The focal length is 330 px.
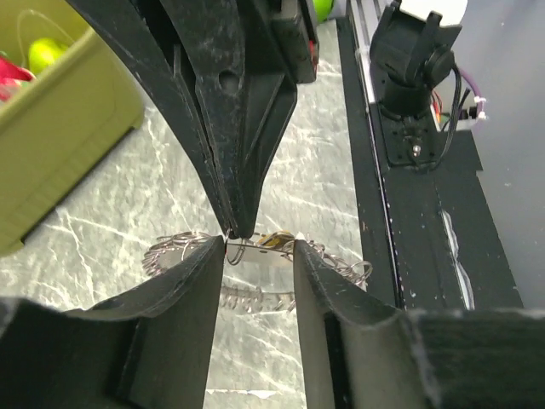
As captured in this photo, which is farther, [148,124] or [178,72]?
[148,124]

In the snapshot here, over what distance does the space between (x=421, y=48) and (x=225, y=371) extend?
1.316ft

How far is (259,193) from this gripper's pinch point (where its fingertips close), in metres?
0.030

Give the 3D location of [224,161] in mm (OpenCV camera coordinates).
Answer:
(-19, -18, 134)

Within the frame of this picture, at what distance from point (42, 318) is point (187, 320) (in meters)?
0.054

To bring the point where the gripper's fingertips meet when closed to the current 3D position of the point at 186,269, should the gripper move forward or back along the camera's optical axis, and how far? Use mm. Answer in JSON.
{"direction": "back", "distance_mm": 45}

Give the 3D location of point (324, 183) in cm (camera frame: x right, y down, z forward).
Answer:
(7.0, -3.1, 44.6)

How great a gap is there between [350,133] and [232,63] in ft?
1.331

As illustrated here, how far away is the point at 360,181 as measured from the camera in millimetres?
444

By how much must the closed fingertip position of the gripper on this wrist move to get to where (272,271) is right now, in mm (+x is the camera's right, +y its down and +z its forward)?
(8, 59, 249)

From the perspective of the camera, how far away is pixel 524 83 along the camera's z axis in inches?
18.47

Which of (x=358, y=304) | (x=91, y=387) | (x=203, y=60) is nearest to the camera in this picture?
(x=91, y=387)

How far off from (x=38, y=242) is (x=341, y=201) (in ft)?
1.410

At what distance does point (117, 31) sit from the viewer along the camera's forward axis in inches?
4.04

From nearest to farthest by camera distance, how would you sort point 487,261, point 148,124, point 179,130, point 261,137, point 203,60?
point 203,60
point 179,130
point 261,137
point 487,261
point 148,124

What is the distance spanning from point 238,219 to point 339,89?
1.426 feet

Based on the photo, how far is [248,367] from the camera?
35.3 cm

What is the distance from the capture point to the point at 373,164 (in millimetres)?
455

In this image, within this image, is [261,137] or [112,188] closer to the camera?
[261,137]

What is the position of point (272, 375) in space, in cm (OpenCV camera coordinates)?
(0.2, 17.6, 34.6)

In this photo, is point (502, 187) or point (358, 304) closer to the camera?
point (358, 304)

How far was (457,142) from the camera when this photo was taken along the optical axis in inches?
17.26

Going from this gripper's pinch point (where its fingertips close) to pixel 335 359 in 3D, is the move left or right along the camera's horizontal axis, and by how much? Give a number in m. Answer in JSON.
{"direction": "right", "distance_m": 0.017}

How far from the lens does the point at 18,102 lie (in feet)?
1.189

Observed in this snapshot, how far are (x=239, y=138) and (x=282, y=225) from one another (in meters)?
0.303

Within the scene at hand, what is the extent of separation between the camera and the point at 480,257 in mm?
364

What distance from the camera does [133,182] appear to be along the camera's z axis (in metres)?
0.498
